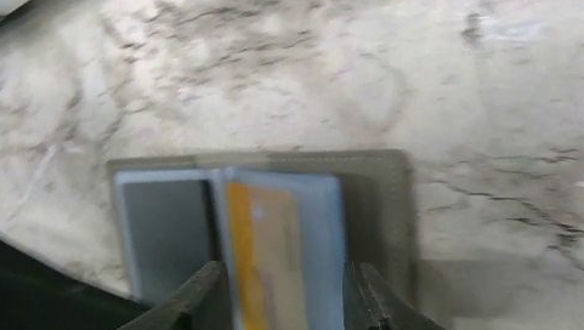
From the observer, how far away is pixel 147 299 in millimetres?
270

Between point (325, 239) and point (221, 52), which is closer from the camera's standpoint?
point (325, 239)

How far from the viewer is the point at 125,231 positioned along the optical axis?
0.899 feet

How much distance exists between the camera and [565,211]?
0.517 ft

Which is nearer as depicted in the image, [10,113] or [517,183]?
[517,183]

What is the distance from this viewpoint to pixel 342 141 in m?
0.200

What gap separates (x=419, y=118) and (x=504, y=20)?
1.59 inches

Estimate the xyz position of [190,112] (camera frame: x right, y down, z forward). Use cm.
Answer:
(-4.6, -2.4, 24.5)

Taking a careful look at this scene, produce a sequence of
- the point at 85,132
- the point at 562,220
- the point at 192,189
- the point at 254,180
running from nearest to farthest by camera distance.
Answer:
the point at 562,220, the point at 254,180, the point at 192,189, the point at 85,132

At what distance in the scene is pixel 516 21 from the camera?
0.520 ft

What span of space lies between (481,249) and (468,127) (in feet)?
0.136

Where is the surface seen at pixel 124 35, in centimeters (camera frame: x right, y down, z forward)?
(-8.1, -6.2, 26.3)

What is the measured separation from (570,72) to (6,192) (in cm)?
34.5

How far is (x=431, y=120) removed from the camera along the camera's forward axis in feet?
0.586

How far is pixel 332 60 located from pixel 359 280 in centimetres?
9.9

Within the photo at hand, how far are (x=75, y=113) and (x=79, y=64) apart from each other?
2.7cm

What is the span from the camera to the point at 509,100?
0.535ft

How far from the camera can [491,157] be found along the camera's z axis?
0.169m

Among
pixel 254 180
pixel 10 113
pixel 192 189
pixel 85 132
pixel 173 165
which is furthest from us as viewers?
pixel 10 113

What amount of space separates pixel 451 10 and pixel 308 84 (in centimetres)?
6.0

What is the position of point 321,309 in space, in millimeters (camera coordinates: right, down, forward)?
(11, 54, 194)

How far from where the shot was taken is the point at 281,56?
21.1 cm

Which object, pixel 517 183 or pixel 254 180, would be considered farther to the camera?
pixel 254 180
